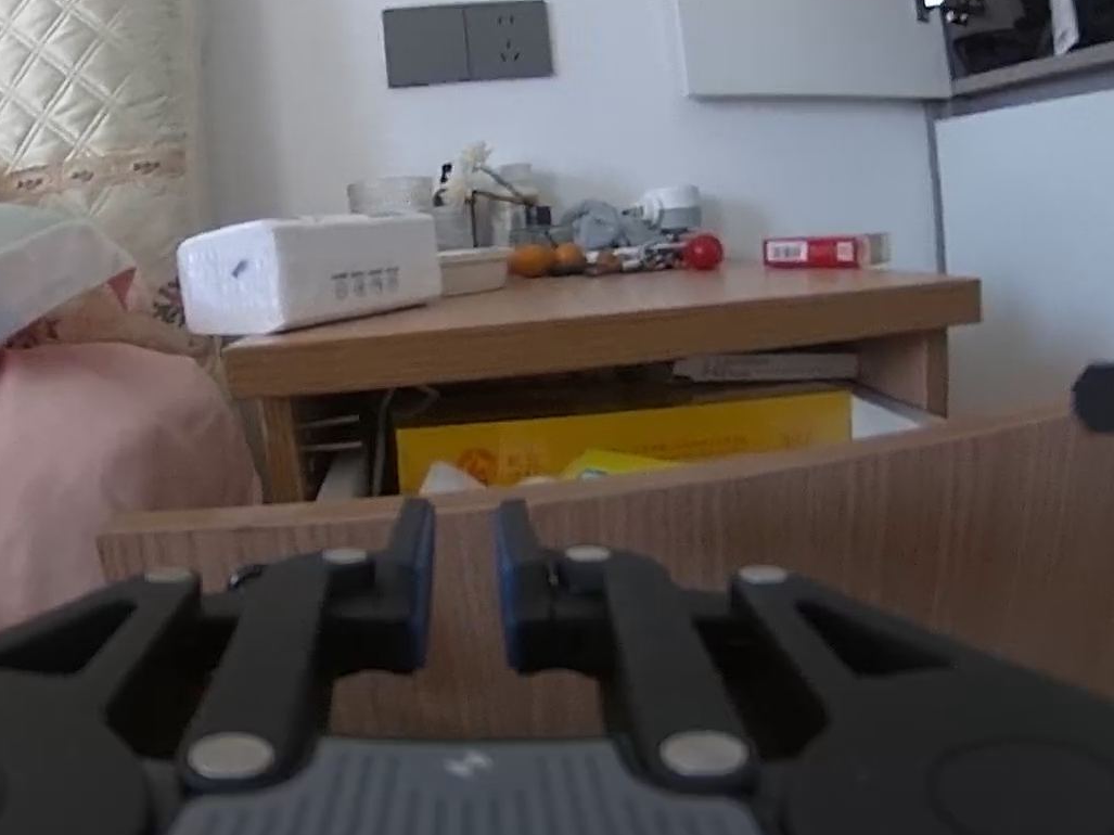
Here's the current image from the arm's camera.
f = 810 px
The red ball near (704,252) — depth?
61.7 cm.
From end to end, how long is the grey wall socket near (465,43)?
17.7 cm.
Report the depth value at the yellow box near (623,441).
43.3 cm.
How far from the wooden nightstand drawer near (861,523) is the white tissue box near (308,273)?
30.3 cm.
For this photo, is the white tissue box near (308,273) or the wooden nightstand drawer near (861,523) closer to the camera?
The wooden nightstand drawer.
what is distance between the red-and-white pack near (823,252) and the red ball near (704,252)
10.5 cm.
